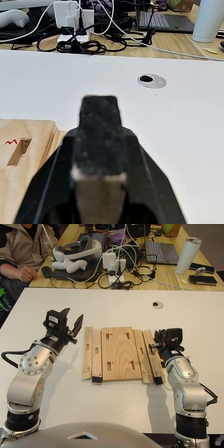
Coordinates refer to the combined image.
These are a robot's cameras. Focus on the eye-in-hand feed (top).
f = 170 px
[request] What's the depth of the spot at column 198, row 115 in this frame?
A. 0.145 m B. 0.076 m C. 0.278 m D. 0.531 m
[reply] C
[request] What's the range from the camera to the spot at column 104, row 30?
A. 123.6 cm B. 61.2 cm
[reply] B
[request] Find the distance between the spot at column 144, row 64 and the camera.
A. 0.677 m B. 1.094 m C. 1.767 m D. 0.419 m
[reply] D
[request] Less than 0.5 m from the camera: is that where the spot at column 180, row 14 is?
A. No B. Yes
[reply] A
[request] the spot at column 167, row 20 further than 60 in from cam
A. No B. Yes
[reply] A
